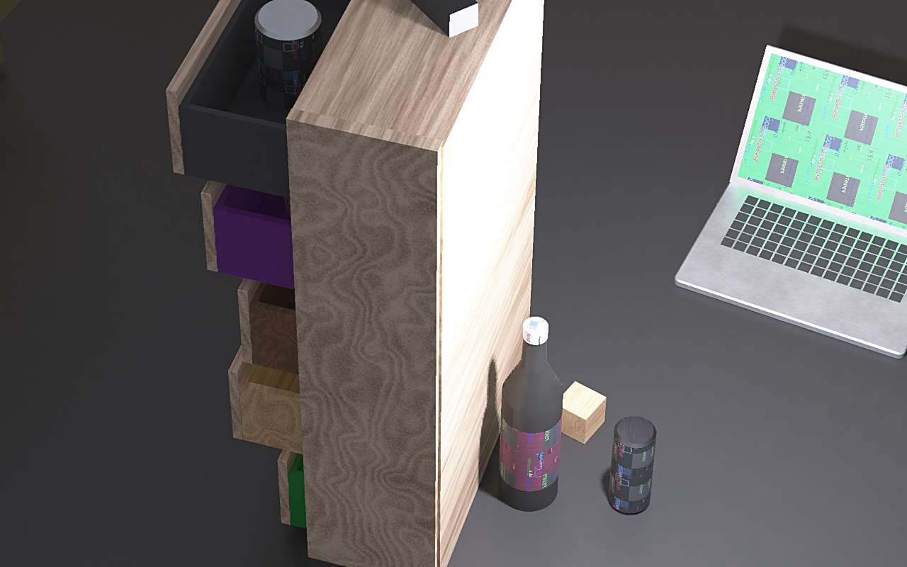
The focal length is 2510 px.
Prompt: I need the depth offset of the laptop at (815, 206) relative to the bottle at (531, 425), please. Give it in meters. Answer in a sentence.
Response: The laptop at (815, 206) sits 0.50 m further back.

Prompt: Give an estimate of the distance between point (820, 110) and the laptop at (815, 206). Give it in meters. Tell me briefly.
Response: Roughly 0.14 m.

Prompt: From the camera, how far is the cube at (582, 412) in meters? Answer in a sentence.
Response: I'd estimate 3.24 m.

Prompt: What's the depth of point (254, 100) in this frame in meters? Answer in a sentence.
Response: It's 2.84 m away.

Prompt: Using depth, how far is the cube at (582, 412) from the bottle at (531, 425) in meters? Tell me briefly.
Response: About 0.19 m, straight-line.

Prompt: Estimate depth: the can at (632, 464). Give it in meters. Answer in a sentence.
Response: It's roughly 3.11 m from the lens.

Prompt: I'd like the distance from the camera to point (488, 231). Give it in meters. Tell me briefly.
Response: Depth: 2.91 m.

